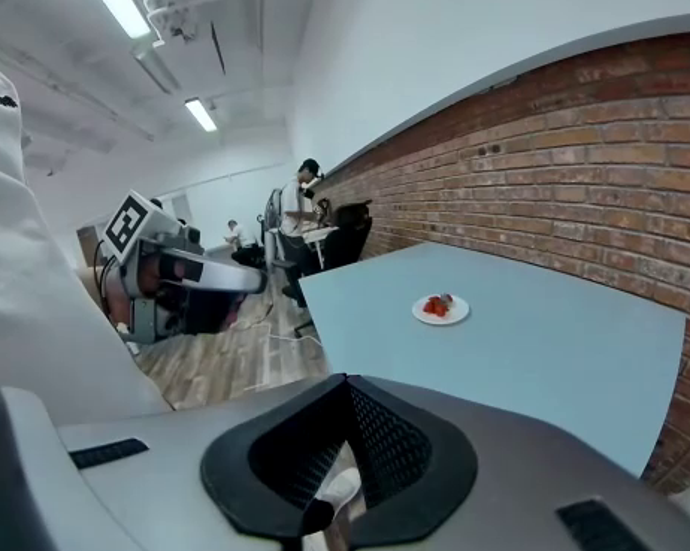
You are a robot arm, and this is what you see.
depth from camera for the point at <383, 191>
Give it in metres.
about 1.67 meters
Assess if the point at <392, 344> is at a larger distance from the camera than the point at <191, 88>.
no
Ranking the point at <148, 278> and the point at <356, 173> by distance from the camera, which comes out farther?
the point at <356, 173>
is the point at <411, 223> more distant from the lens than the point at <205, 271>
yes
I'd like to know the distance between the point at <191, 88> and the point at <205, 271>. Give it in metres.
about 3.51 meters
